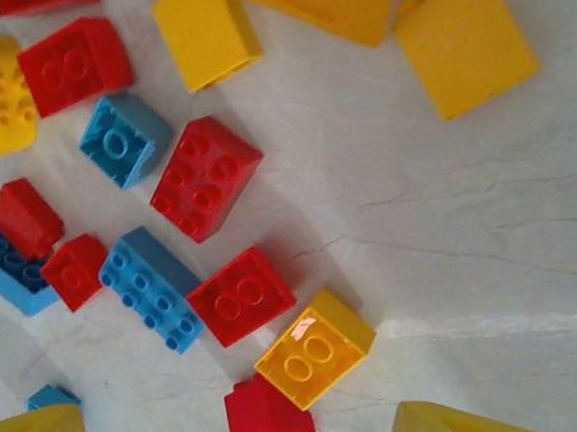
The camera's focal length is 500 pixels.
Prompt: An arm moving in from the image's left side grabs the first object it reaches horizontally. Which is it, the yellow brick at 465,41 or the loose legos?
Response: the loose legos

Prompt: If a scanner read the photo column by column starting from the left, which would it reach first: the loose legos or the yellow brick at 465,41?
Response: the loose legos

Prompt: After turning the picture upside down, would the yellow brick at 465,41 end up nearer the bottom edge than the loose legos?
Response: yes

